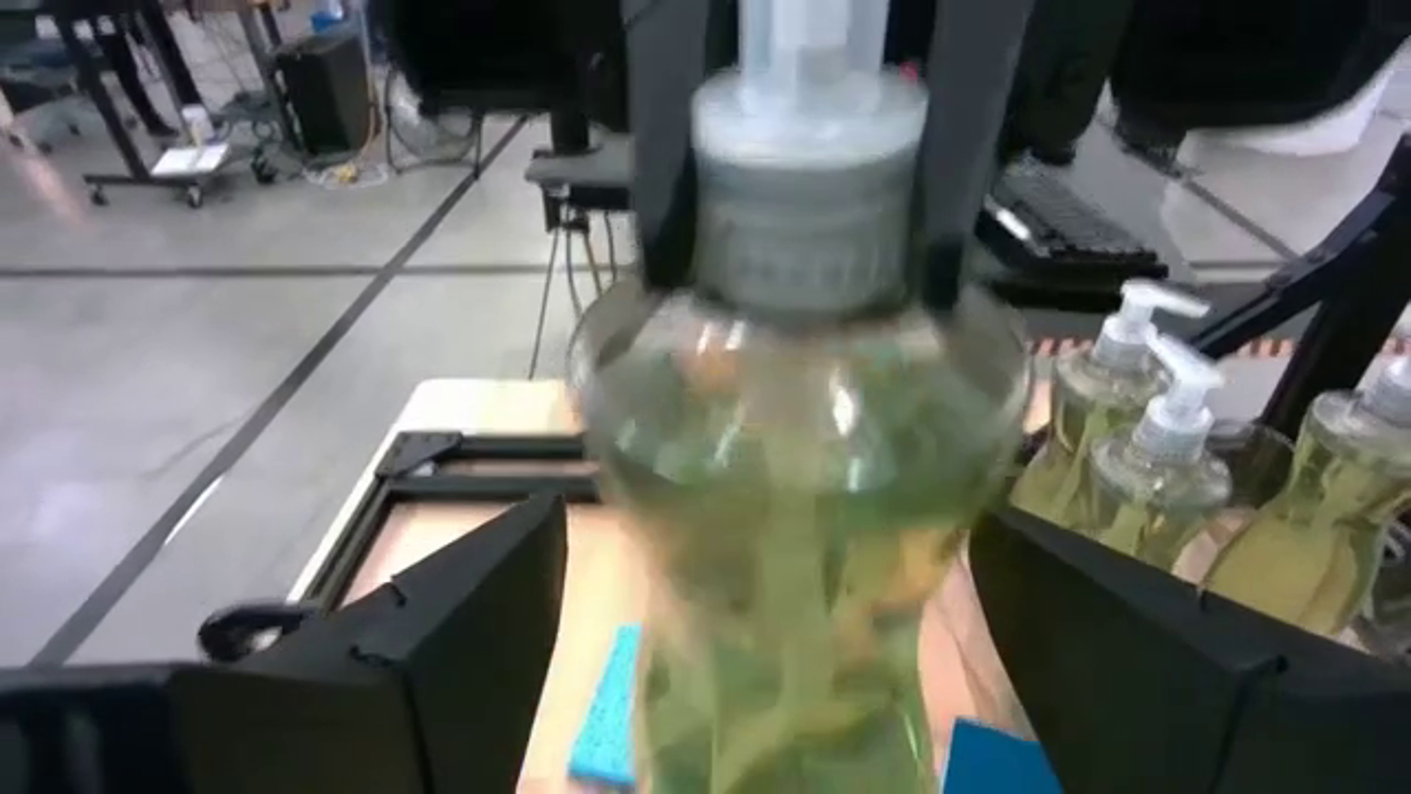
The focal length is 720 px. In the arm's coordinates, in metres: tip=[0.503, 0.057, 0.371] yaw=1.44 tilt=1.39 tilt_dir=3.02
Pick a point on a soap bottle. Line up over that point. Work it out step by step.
Soap bottle: at (1295, 570)
Spot straight below the gripper: (777, 527)
Gap right in the picture ~ 0.306 m
Gap up in the picture ~ 0.210 m (measured parallel to the ground, though from here the point appears below the landing spot)
Picture right, in the arm's axes = (cos(yaw), sin(yaw)) = (cos(1.44), sin(1.44)) = (0.130, 0.991)
Picture up, in the arm's axes = (-sin(yaw), cos(yaw)) = (-0.991, 0.130)
Move = gap right * picture right + gap up * picture up = 0.306 * (0.130, 0.991) + 0.210 * (-0.991, 0.130) = (-0.168, 0.331) m
Goal = tip + move = (0.503, 0.057) + (-0.168, 0.331) = (0.335, 0.388) m
Length of the move = sqrt((-0.168)**2 + 0.331**2) = 0.371 m
Lined up to begin with (within 0.02 m)? 0.371 >= 0.02, so no
